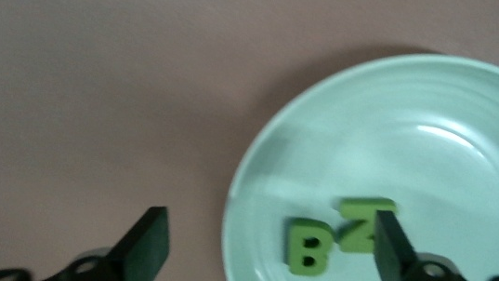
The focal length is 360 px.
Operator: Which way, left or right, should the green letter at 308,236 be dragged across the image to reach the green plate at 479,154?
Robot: Right
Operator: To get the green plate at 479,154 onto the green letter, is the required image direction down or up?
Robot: Down
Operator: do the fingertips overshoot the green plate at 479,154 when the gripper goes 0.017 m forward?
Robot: No
